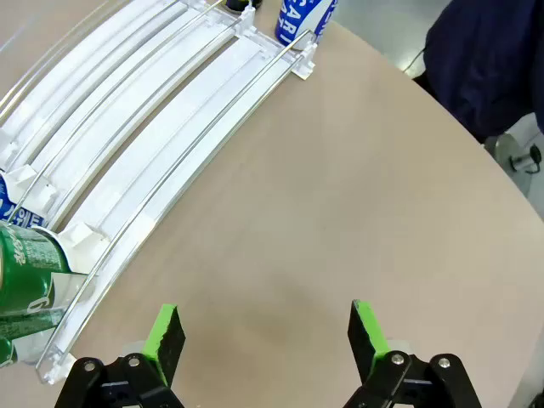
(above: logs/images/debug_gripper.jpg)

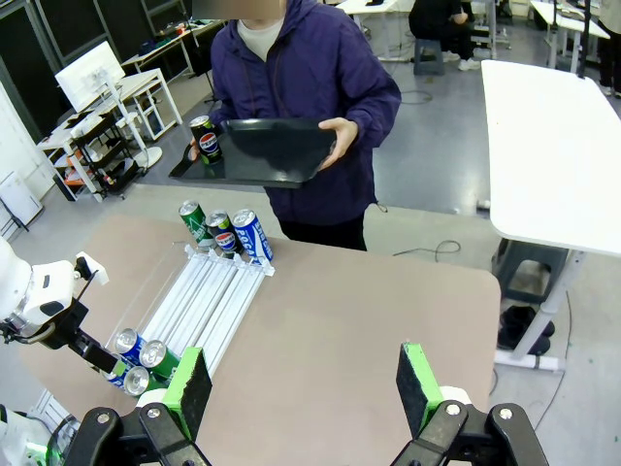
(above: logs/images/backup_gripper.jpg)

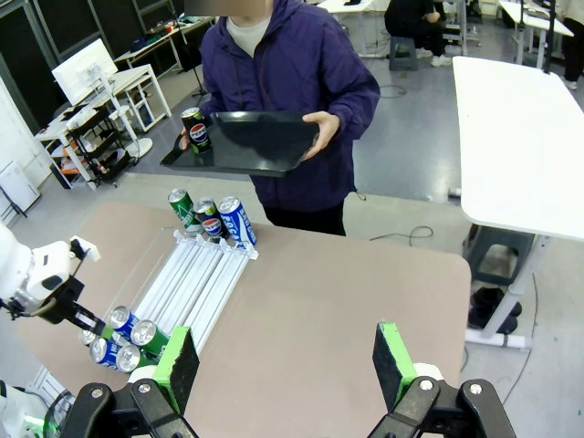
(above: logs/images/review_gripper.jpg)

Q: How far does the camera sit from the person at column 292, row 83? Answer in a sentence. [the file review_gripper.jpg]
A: I'd say 27.4 in.
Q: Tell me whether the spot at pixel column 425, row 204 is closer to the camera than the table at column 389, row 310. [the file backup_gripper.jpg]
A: No
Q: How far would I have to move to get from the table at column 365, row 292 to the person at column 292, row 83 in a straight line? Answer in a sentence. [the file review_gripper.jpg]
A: The distance is about 18.8 in.
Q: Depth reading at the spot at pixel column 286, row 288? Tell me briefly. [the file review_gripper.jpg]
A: Approximately 27.0 in.
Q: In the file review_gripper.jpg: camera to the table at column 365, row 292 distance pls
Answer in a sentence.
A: The table at column 365, row 292 sits about 25.2 in away.
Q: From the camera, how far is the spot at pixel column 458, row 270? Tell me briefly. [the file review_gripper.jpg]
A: Around 24.7 in.
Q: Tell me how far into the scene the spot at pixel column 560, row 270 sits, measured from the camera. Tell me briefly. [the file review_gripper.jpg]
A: Depth: 55.1 in.
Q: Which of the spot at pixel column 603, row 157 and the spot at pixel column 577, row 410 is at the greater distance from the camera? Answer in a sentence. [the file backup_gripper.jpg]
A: The spot at pixel column 577, row 410 is more distant.
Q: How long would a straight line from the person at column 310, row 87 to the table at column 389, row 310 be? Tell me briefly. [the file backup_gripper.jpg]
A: Looks like 19.1 in.
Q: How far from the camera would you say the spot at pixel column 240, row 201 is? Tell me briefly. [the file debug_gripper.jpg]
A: About 10.3 in from the camera.
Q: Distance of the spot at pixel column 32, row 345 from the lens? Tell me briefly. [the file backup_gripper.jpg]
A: Looks like 29.7 in.
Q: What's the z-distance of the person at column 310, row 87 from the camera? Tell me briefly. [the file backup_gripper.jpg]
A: Maybe 27.7 in.
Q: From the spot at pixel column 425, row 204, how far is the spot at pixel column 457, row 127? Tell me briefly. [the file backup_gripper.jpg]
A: Roughly 39.4 in.
